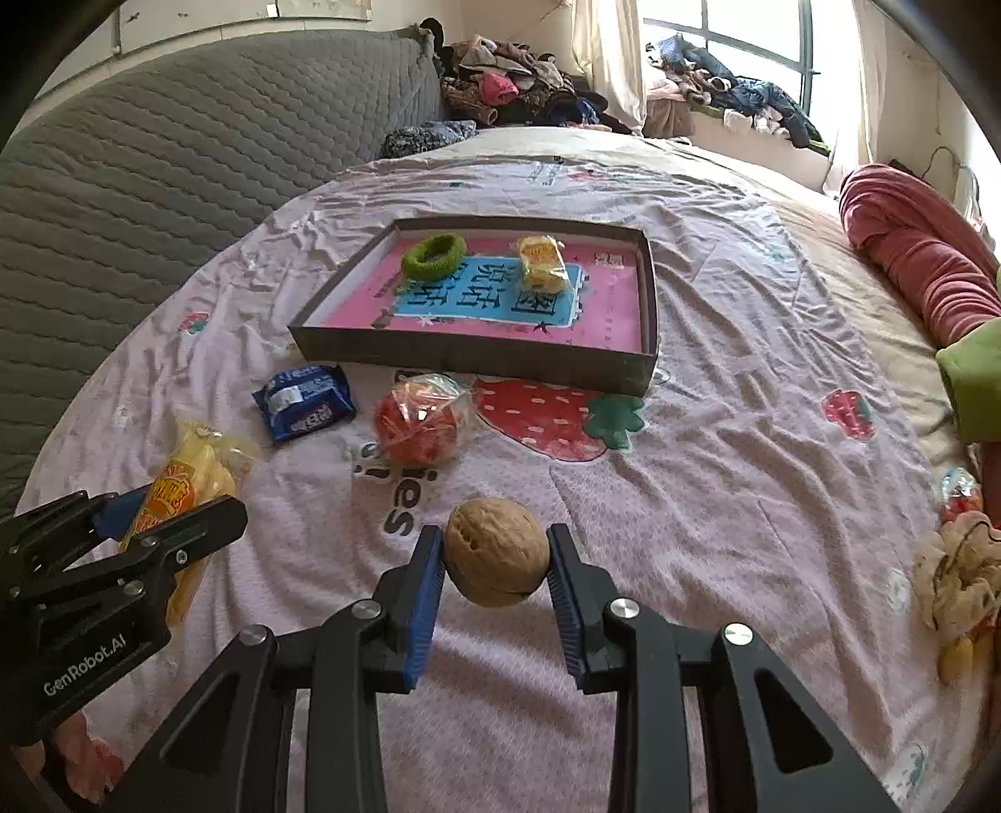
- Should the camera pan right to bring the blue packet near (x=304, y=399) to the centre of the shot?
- No
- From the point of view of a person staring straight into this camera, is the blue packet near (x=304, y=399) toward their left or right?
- Right
